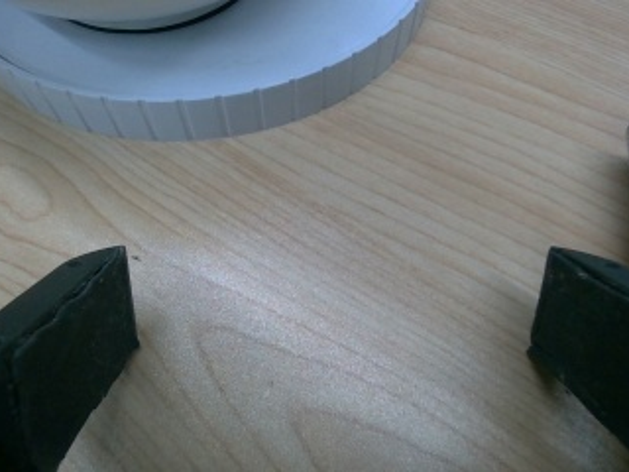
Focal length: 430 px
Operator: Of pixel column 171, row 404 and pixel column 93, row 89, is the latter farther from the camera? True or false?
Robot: True.
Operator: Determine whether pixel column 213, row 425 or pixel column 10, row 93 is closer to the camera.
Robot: Pixel column 213, row 425.
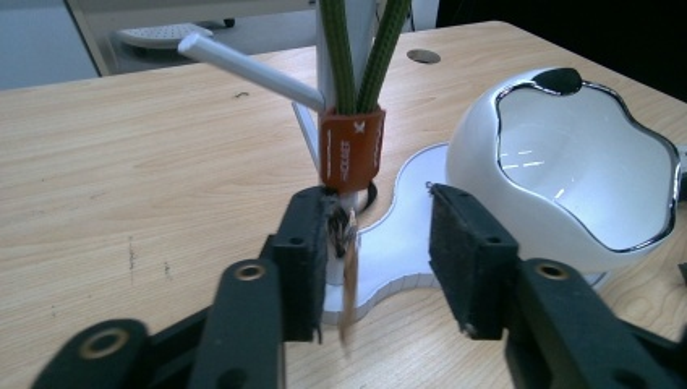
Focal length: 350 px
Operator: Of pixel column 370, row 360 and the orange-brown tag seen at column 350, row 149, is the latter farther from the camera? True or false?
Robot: False.
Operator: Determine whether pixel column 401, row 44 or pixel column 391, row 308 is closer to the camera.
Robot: Pixel column 391, row 308.
